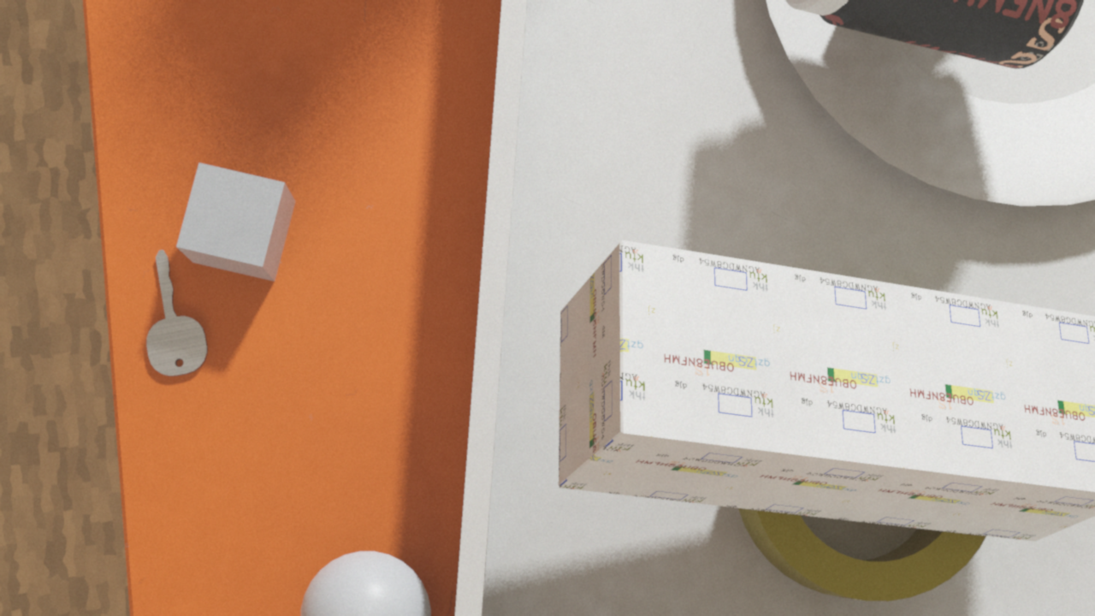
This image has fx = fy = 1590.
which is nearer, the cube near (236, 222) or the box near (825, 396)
The box.
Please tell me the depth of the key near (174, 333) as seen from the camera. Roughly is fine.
0.74 m.
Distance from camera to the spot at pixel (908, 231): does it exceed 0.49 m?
Yes.
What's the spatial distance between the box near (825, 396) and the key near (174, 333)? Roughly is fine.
0.31 m.
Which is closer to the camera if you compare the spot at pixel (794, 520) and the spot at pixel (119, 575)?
The spot at pixel (794, 520).
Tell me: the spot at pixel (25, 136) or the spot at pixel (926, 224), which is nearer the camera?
The spot at pixel (926, 224).
